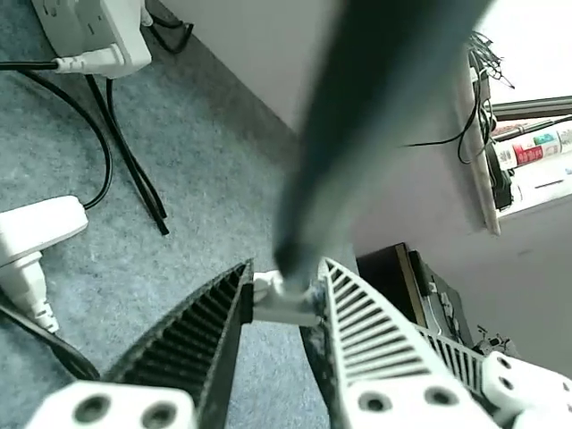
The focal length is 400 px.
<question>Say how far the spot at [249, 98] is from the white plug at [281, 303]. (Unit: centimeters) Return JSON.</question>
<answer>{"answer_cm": 47.0}</answer>
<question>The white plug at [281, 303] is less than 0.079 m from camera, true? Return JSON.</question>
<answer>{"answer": false}</answer>
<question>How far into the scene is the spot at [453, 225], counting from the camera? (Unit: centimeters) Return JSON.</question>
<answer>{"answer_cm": 138.6}</answer>
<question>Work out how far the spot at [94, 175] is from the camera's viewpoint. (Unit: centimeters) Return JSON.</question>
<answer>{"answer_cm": 26.9}</answer>
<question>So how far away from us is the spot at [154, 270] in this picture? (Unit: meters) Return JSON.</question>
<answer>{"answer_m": 0.284}</answer>
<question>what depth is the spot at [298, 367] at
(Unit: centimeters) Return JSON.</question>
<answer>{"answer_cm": 40.9}</answer>
